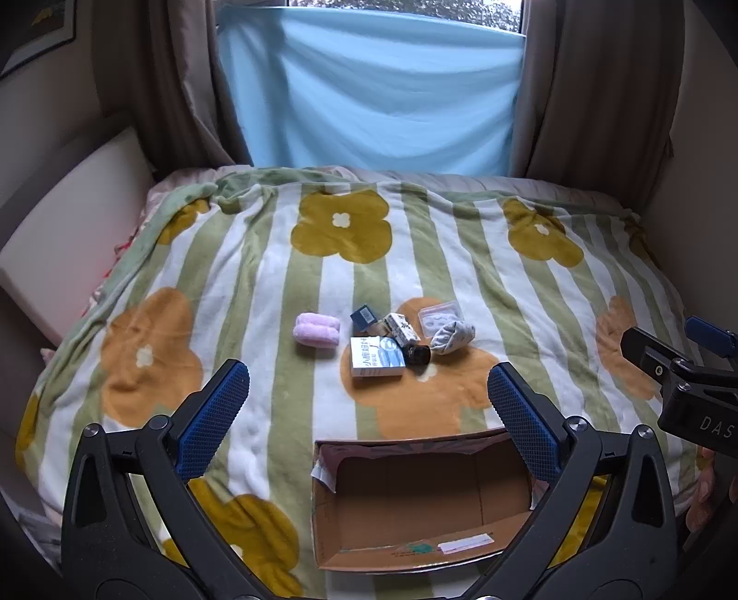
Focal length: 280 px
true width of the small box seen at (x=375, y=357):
0.084 meters.
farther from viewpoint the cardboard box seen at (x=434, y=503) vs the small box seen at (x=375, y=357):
The small box.
